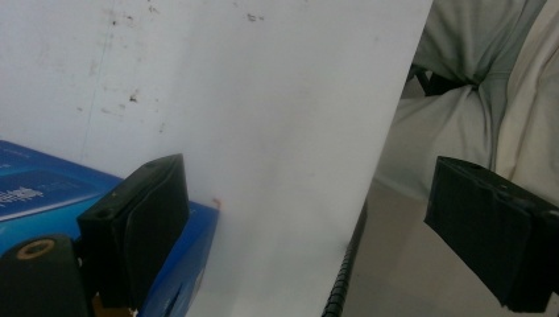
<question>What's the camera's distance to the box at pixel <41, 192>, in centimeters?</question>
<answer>About 21.3 cm from the camera.</answer>
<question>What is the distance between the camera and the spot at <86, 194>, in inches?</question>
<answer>9.1 in from the camera.</answer>
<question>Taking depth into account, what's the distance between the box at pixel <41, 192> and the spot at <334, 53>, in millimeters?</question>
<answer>274 mm or so.</answer>
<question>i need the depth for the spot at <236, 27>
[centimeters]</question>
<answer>I'd say 28.0 cm.</answer>
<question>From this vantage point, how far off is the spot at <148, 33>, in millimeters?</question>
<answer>Its depth is about 283 mm.</answer>
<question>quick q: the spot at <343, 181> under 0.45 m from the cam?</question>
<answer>yes</answer>
